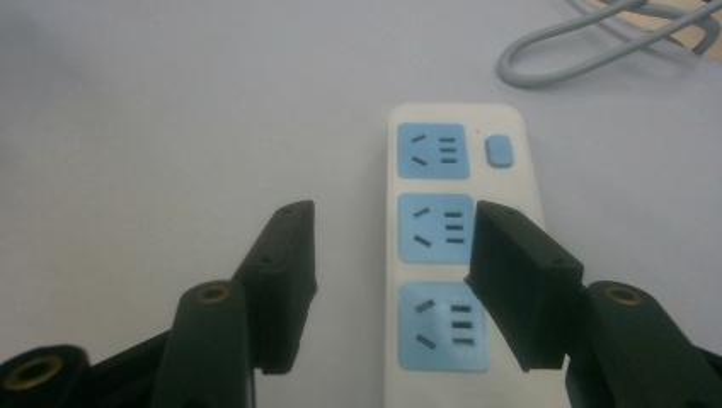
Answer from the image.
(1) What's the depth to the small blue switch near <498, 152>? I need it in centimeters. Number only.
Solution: 17.9
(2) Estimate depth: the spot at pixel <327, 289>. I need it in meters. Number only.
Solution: 0.183
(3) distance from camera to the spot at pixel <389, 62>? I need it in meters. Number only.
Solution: 0.254
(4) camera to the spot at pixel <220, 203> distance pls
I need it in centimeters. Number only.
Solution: 20.7
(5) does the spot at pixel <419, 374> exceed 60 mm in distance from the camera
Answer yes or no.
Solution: Yes
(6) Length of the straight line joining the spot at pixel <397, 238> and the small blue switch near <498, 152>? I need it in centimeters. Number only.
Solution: 6.7
